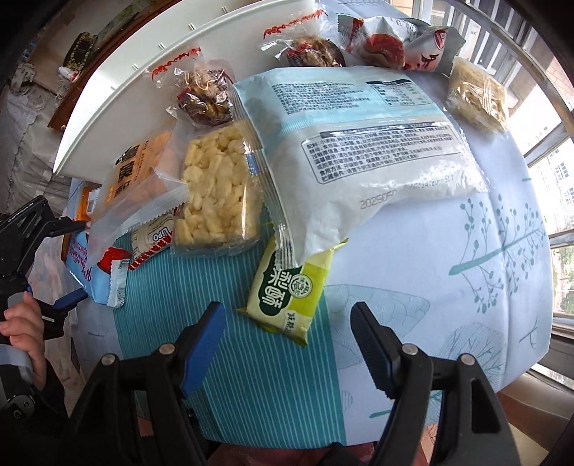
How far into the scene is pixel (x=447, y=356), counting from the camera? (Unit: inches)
4.4 in
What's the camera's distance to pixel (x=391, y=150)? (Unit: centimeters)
12.5 cm
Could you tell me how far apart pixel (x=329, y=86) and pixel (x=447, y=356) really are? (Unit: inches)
8.8 in
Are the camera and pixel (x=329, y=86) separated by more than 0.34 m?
no
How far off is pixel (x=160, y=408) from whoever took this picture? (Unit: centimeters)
4.2 cm
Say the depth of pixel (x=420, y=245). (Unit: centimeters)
12.7 cm
